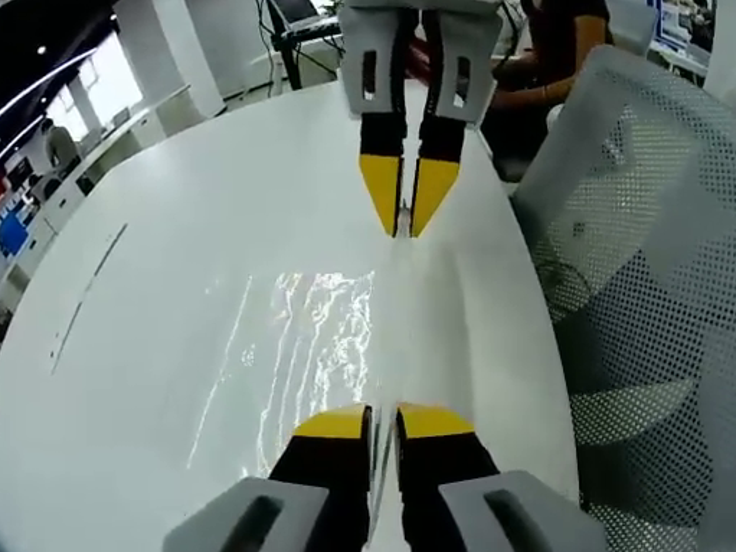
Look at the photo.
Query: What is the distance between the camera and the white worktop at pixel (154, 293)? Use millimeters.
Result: Around 282 millimeters.
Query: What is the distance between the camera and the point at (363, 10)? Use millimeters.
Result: Around 110 millimeters.
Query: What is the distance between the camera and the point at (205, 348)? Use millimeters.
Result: Around 223 millimeters.
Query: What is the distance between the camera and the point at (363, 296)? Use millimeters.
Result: Around 225 millimeters.
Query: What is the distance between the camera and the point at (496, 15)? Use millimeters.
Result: Around 99 millimeters.
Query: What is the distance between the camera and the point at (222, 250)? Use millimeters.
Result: Around 298 millimeters.
